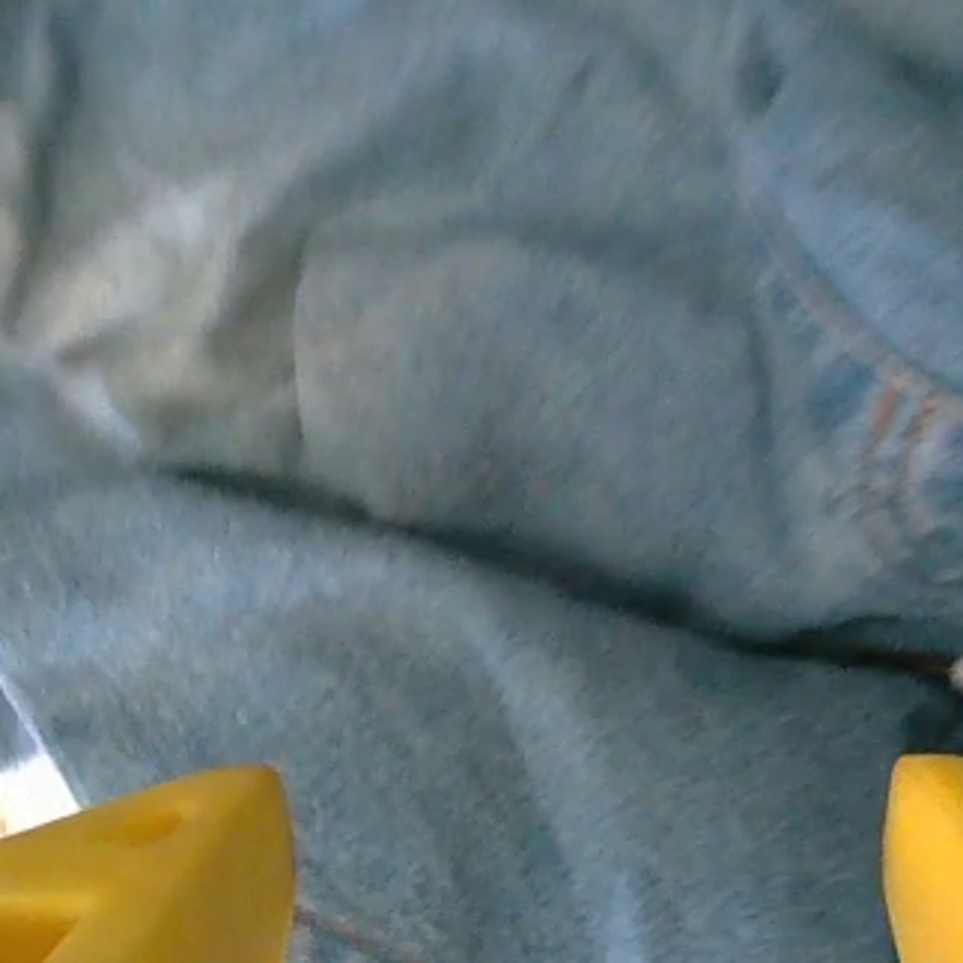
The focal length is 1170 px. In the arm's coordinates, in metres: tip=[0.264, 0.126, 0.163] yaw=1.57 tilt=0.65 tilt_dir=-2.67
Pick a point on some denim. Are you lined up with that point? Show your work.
Denim: at (323, 296)
Spot straight below the gripper: (807, 653)
Offset right in the picture ≈ -0.112 m
Offset up in the picture ≈ 0.078 m
Picture right, in the arm's axes = (cos(yaw), sin(yaw)) = (cos(1.57), sin(1.57)) = (0.001, 1.000)
Picture up, in the arm's axes = (-sin(yaw), cos(yaw)) = (-1.000, 0.001)
Move = offset right · picture right + offset up · picture up = -0.112 · (0.001, 1.000) + 0.078 · (-1.000, 0.001) = (-0.078, -0.112) m
Goal = tip + move = (0.264, 0.126) + (-0.078, -0.112) = (0.186, 0.014) m
Distance to move = √((-0.078)² + (-0.112)²) = 0.136 m
Lined up (within 0.02 m)? 0.136 ≥ 0.02, so no
